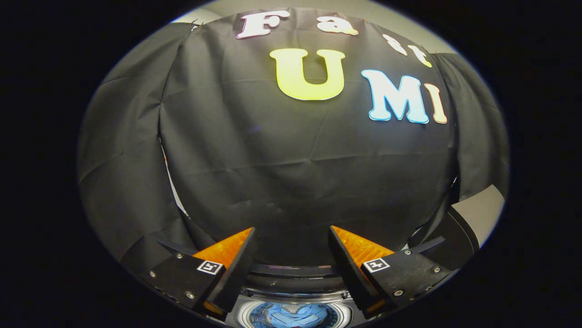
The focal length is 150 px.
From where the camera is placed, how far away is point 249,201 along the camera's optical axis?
0.604 m

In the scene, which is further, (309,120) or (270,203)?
(270,203)

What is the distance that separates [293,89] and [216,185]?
1.765 feet

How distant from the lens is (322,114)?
1.823ft

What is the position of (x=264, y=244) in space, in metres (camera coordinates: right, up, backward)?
(-0.166, -0.466, -0.704)

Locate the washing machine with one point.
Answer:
(293, 291)

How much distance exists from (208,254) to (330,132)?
593 millimetres

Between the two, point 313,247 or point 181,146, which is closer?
point 181,146

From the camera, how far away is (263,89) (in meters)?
0.491

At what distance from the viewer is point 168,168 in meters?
0.432

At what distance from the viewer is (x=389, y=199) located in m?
0.674

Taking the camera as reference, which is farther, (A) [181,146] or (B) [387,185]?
(B) [387,185]

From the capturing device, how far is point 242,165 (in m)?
0.557

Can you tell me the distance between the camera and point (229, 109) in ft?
1.584

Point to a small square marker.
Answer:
(210, 267)

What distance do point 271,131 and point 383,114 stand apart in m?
0.512

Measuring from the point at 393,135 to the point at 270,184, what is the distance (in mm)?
616

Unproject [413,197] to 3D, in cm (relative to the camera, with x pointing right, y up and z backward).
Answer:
(69.5, -18.2, -65.8)

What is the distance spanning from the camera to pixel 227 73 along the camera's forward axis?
425 mm
